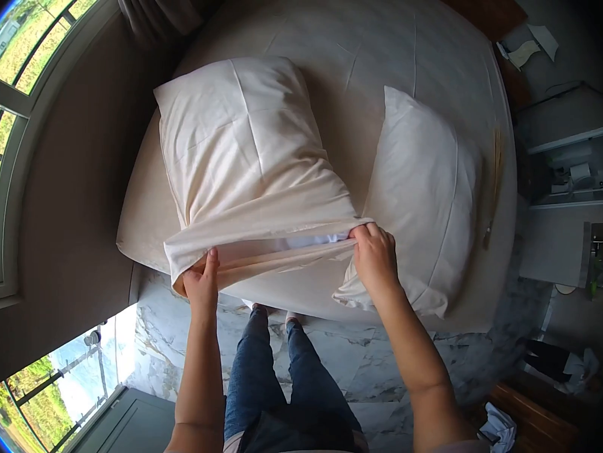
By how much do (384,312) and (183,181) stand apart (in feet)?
1.46

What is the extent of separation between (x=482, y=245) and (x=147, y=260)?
1148 millimetres

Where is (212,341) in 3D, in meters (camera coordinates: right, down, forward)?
(-0.142, 0.185, 0.320)

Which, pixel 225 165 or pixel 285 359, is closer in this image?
pixel 225 165

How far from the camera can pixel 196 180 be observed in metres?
0.42

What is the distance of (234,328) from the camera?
107.6 centimetres

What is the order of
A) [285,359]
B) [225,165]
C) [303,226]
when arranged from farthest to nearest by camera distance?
[285,359]
[225,165]
[303,226]

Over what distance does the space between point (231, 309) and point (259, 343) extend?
0.44 meters

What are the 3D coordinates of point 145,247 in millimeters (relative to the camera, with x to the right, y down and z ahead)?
(-458, 61, 569)

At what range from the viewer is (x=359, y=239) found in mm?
364

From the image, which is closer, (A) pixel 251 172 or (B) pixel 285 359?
(A) pixel 251 172

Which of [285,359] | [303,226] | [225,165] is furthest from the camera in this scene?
[285,359]

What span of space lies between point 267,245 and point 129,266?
0.89 meters

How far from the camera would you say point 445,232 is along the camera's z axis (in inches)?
19.72

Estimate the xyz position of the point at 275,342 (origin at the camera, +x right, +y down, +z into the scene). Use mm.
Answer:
(-131, 610, 1102)

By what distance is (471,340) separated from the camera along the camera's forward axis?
1284mm

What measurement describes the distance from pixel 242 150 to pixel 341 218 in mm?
216

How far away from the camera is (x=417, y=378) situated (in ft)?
0.91

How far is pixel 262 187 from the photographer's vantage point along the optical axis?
15.89 inches

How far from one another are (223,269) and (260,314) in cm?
68.0

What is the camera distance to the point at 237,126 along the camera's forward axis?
40.4cm

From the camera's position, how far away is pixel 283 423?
301 millimetres
